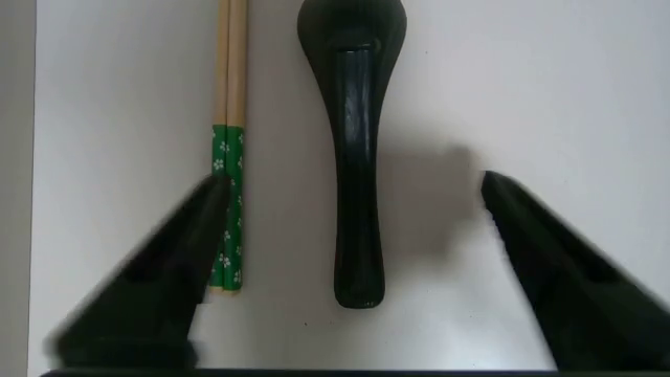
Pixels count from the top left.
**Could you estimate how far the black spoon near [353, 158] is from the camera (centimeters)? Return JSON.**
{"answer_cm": 14.4}

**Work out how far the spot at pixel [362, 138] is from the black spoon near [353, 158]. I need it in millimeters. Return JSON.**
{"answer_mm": 9}

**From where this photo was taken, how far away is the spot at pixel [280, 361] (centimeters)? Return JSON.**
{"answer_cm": 16.3}

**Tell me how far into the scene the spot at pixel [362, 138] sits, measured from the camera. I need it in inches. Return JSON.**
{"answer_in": 5.6}

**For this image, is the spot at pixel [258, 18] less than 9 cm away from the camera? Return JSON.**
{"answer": false}

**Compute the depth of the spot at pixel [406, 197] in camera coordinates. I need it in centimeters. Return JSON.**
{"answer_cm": 15.9}

